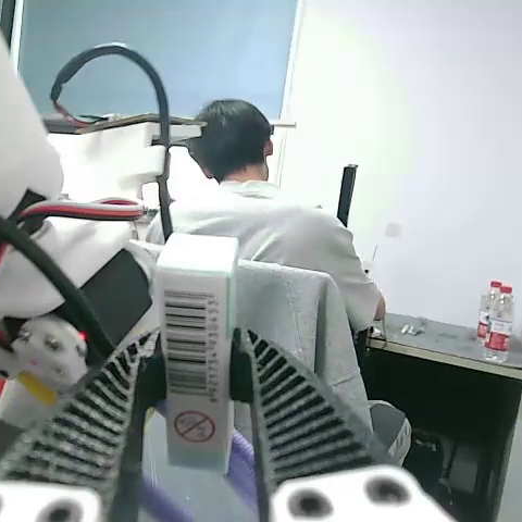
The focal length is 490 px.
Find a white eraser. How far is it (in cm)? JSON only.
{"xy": [196, 265], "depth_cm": 11.2}
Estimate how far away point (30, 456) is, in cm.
8.3
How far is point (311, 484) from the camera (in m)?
0.076
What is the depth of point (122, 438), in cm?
8.9
